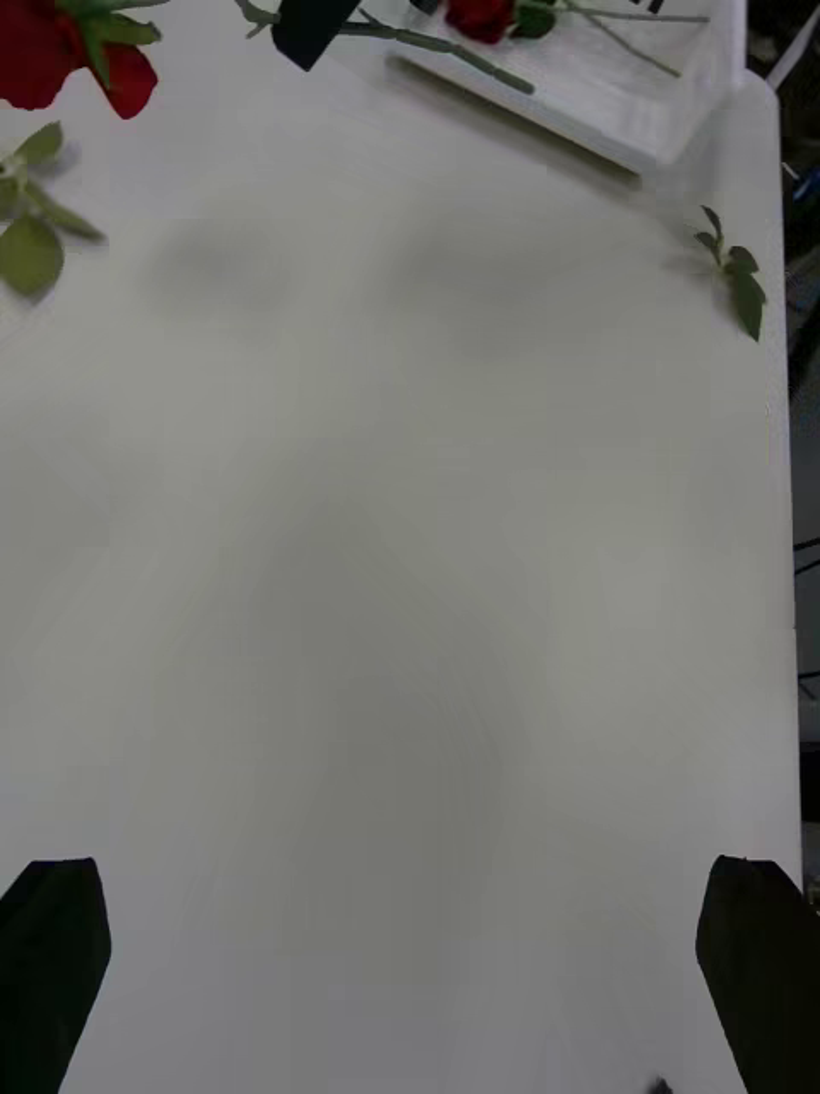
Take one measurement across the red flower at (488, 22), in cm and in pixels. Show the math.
Physical size ~ 7.3 cm
Edge pixels: (446, 22), (513, 22)
Size in pixels = 513 - 446 = 67 px
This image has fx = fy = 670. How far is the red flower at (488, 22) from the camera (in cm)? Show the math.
Depth = focal length * physical size / size in pixels = 670 * 7.3 / 67 = 73.0 cm
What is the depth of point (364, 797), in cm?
37.5
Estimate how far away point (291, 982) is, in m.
0.33
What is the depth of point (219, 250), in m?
0.52
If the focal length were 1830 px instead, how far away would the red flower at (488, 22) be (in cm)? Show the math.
Depth = focal length * physical size / size in pixels = 1830 * 7.3 / 67 = 199.4 cm
